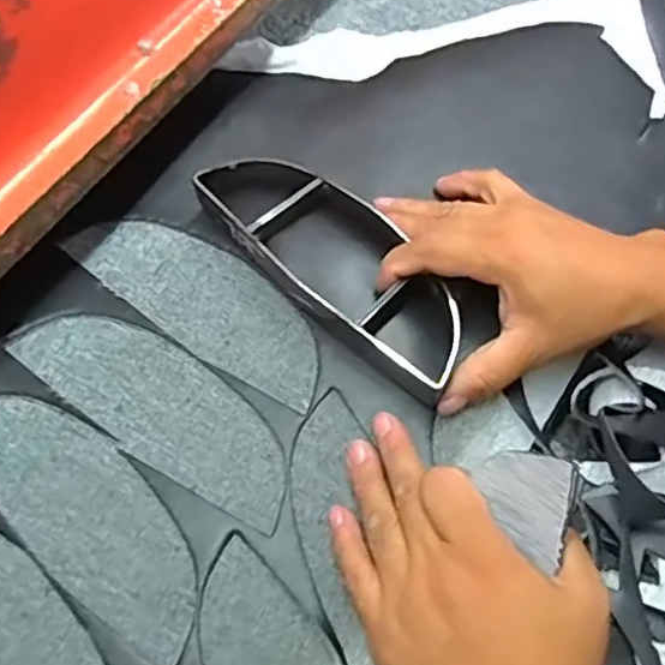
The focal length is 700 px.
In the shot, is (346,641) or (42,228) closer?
(346,641)

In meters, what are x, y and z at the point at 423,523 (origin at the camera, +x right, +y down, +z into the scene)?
(0.042, 0.087, 0.323)

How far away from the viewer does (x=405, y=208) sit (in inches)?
16.15

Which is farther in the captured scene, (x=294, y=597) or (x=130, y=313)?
(x=130, y=313)

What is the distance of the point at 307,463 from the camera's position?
37.2cm

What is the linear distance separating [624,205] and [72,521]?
36.8cm

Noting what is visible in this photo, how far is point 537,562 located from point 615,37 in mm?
366

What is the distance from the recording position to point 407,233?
0.390m

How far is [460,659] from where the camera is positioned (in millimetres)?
291

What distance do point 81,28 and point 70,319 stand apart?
0.159 metres

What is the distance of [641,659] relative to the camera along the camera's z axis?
1.107ft

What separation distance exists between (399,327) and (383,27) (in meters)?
0.241

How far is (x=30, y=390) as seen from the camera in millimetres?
395

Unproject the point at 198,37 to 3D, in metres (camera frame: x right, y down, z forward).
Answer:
(-0.077, -0.172, 0.407)

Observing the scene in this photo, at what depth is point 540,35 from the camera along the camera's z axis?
0.487 metres

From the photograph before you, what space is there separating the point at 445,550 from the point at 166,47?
31.1 centimetres

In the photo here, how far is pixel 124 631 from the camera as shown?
343 mm

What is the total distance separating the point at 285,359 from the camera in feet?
1.301

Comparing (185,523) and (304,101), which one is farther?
(304,101)

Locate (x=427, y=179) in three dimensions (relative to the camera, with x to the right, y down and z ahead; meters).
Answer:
(0.061, -0.098, 0.441)

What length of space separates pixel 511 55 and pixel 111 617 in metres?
0.426

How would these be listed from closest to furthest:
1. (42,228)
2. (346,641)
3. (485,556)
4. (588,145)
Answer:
(485,556) < (346,641) < (42,228) < (588,145)

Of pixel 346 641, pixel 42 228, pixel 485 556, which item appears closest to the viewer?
pixel 485 556
